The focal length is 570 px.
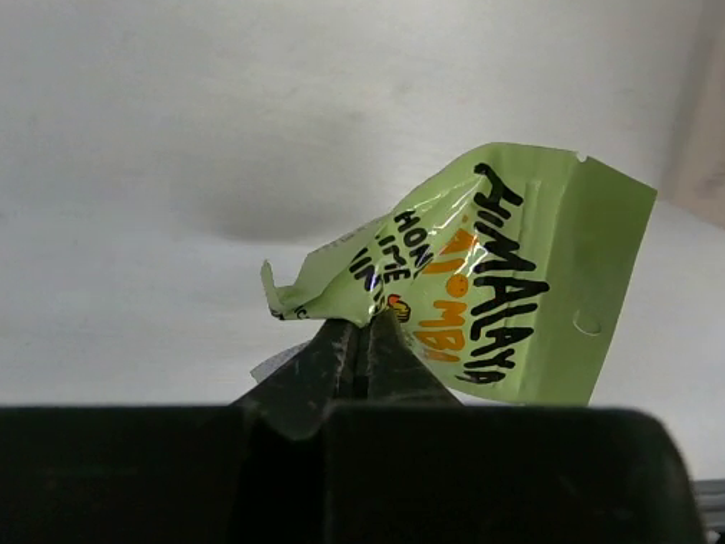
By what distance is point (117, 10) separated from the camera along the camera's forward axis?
0.550 ft

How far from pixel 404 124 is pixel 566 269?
3.88 inches

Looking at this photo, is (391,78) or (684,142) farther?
(684,142)

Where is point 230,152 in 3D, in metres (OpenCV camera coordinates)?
(-0.045, -0.041, 0.195)

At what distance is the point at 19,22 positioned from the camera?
16.4 cm

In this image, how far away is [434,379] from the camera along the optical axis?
9.2cm

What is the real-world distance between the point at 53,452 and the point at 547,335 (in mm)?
122

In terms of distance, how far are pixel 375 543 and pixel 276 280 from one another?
7.72 inches

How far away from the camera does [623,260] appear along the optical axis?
0.125 metres

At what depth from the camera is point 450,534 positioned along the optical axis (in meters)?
0.030

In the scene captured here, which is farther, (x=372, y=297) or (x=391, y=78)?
(x=391, y=78)

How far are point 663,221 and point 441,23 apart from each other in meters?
0.147

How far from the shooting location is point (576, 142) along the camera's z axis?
227 millimetres

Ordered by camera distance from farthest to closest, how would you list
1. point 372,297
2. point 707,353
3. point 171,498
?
point 707,353 > point 372,297 > point 171,498

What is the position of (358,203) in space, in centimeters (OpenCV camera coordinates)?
(-0.1, -2.6, 21.6)

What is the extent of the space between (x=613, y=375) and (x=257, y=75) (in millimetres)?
236

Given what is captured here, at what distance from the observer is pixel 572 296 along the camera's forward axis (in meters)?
0.132

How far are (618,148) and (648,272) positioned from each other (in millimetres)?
72

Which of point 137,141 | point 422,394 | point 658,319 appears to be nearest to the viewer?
point 422,394

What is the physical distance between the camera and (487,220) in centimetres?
12.9

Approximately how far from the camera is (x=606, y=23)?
206 mm

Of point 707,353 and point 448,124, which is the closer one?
point 448,124

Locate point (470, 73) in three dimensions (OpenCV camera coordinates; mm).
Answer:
(40, -73, 203)
